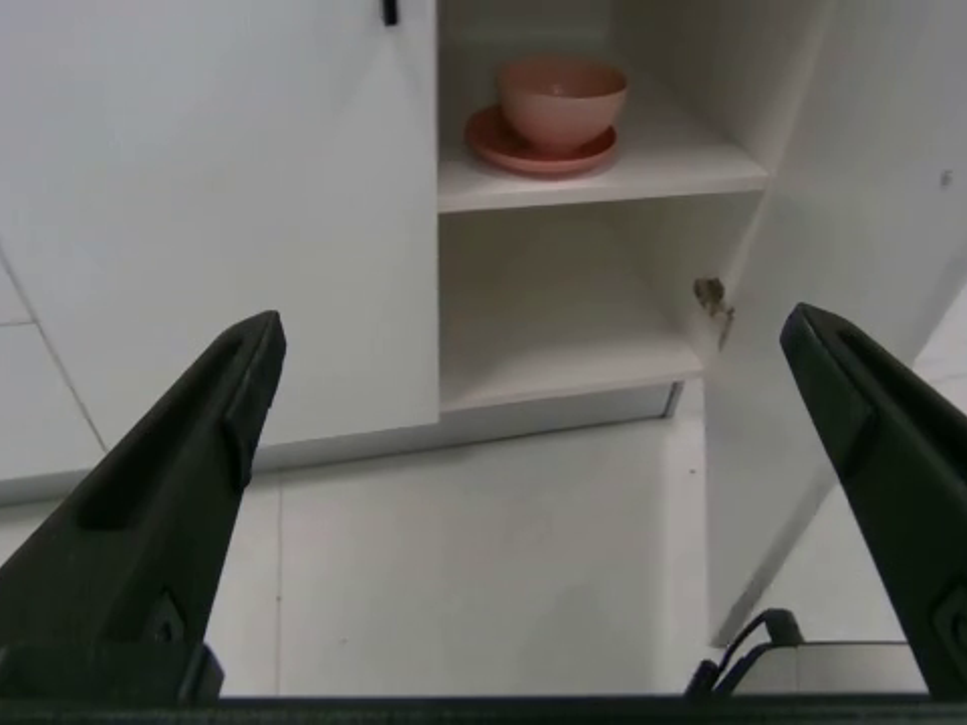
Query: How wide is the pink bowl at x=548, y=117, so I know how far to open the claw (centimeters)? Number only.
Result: 12.0
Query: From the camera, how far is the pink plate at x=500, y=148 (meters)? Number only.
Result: 0.690
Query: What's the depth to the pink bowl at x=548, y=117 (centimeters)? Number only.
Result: 66.8
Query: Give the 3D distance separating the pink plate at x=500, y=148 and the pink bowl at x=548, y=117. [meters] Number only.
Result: 0.059
